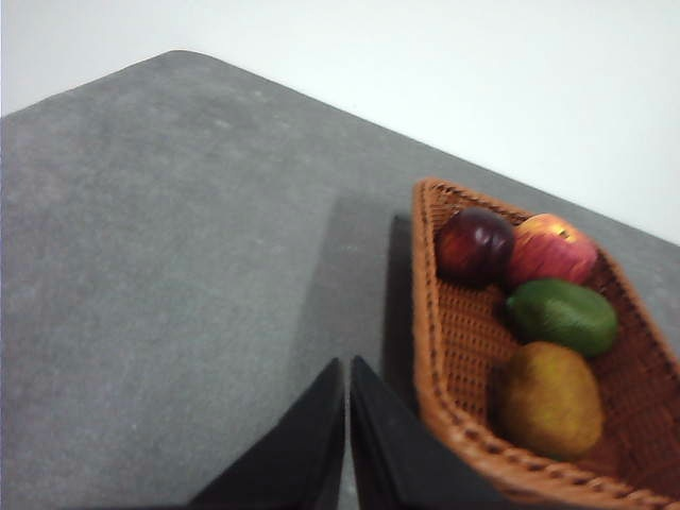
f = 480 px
**Question:** which of the dark purple fruit at (473, 244) and the wifruit at (550, 397) does the camera see from farther away
[A] the dark purple fruit [B] the wifruit
**Answer:** [A] the dark purple fruit

**Question:** Need depth of the green fruit at (563, 316) from the camera.
[A] 54.3 cm [B] 34.5 cm [C] 21.8 cm
**Answer:** [B] 34.5 cm

**Question:** the depth at the red apple at (550, 249)?
[A] 59.7 cm [B] 24.7 cm [C] 38.4 cm
**Answer:** [C] 38.4 cm

**Question:** The spot at pixel (541, 51) — depth?
[A] 64.4 cm [B] 32.7 cm
**Answer:** [A] 64.4 cm

**Question:** Next: the spot at pixel (436, 100) or the spot at pixel (380, 335), which is closer to the camera?
[A] the spot at pixel (380, 335) [B] the spot at pixel (436, 100)
**Answer:** [A] the spot at pixel (380, 335)

**Question:** The spot at pixel (328, 332) or the spot at pixel (33, 143): which one is farther away from the camera?
[A] the spot at pixel (328, 332) [B] the spot at pixel (33, 143)
**Answer:** [B] the spot at pixel (33, 143)

